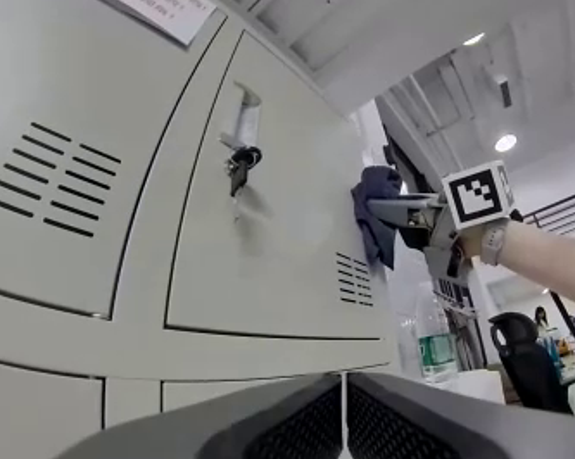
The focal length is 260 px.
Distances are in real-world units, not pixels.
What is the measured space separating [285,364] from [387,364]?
164 millimetres

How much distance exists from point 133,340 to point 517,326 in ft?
4.024

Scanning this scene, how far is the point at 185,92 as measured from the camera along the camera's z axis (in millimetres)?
236

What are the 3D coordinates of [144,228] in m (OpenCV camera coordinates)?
(-0.095, -0.001, 0.168)

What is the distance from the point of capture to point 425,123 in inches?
153.56

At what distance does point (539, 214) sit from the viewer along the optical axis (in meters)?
4.088

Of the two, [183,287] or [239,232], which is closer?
[183,287]

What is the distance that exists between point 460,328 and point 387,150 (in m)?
1.692

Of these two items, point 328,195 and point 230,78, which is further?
point 328,195

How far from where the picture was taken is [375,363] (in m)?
0.270

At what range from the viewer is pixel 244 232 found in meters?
0.224

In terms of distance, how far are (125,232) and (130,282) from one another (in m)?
0.032

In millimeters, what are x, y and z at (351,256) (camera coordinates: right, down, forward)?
(81, 34, 324)

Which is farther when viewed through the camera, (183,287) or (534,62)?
(534,62)

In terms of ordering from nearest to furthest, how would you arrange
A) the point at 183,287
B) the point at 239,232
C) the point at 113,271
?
the point at 113,271 → the point at 183,287 → the point at 239,232

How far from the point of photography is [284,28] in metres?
1.249

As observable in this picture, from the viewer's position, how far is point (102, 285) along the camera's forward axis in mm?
138

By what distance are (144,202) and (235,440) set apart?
162 millimetres

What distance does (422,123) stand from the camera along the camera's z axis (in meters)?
3.909

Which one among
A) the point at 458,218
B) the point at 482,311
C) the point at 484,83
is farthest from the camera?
the point at 482,311

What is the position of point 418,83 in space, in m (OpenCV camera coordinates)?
(2.036, -2.442, 3.599)

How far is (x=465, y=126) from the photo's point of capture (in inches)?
159.47

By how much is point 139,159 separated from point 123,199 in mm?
35
